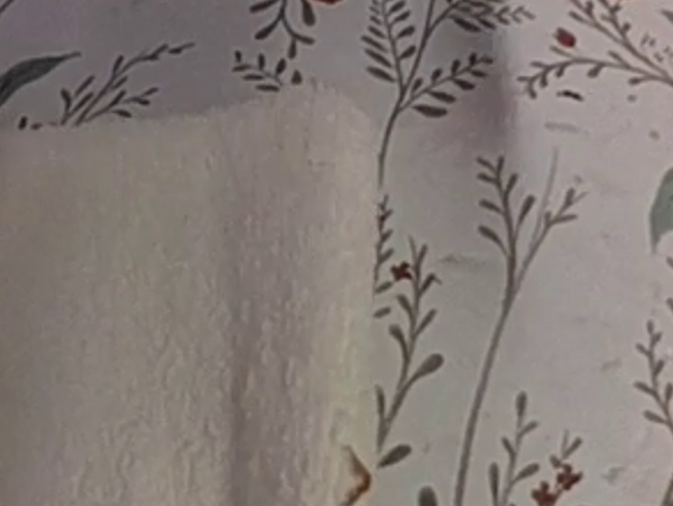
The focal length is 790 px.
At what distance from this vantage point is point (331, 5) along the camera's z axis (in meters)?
0.190

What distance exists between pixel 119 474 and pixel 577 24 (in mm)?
151

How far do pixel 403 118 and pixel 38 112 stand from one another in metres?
0.082

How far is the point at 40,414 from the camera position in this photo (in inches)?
4.71

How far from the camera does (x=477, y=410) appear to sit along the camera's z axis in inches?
5.18

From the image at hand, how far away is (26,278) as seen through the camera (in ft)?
0.438

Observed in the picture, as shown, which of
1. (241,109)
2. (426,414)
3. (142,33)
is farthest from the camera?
(142,33)

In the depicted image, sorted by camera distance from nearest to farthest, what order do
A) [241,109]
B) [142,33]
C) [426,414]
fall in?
[426,414] < [241,109] < [142,33]

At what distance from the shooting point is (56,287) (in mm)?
132

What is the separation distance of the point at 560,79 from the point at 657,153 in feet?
0.093

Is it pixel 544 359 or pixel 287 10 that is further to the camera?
pixel 287 10

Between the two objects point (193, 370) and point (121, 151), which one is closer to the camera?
point (193, 370)

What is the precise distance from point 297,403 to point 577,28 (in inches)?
4.92

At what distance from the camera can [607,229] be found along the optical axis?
0.152m

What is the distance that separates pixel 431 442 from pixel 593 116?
3.38 inches

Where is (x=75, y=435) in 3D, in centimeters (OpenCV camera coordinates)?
(-4.1, 2.8, 11.7)

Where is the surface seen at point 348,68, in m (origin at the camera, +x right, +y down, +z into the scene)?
(0.003, -0.042, 0.177)

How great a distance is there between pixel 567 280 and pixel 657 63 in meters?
0.072

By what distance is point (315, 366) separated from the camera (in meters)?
0.120

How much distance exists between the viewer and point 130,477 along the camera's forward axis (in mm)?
113

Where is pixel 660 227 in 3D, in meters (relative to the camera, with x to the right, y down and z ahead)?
(0.066, -0.006, 0.153)

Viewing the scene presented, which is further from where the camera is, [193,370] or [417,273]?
[417,273]

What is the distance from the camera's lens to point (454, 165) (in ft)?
0.529
